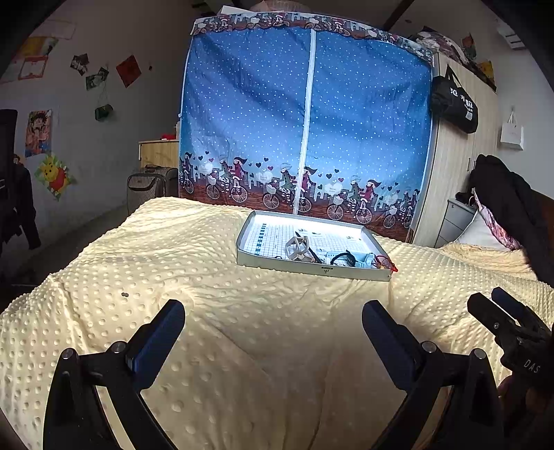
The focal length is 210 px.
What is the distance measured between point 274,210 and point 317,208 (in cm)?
25.0

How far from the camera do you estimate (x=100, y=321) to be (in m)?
0.203

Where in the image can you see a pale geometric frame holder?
(298, 248)

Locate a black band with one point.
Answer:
[341,257]

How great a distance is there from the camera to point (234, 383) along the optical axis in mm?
165

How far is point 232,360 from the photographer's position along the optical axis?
19.7 centimetres

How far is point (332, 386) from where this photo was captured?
199 mm

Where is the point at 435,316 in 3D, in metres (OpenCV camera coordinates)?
(0.329, 0.152, 0.320)

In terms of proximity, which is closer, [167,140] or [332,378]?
[332,378]

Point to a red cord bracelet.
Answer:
(386, 263)

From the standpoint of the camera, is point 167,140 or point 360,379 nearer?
point 360,379

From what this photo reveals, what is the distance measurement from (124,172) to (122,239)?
2128 mm

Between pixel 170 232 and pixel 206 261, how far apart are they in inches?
8.16

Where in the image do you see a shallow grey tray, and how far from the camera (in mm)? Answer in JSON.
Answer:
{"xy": [311, 270], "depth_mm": 425}

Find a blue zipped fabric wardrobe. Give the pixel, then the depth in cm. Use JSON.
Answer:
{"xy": [307, 120], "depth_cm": 99.3}

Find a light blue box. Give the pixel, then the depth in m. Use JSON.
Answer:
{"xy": [363, 260], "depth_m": 0.463}

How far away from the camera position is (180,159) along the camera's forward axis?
1.208 metres

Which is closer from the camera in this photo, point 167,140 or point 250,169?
point 250,169

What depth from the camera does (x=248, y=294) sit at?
33.8 centimetres

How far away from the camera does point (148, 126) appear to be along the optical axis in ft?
6.875

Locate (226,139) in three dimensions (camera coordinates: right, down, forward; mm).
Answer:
(-266, -578, 1092)

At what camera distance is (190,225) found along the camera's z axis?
21.66 inches

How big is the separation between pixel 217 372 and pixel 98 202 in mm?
2314
